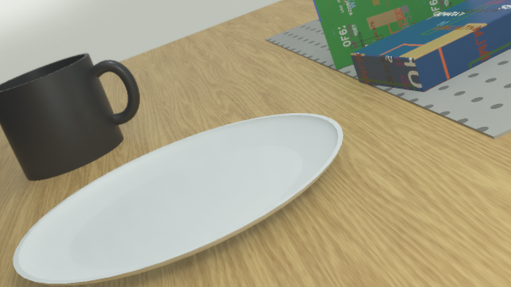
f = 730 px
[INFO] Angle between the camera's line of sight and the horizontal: 17°
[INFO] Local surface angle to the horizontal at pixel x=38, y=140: 89°
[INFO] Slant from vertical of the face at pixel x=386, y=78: 0°
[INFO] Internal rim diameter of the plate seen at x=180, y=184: 0.186 metres
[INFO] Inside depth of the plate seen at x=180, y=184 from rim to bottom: 0.010 metres
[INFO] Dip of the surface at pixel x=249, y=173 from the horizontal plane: 0°
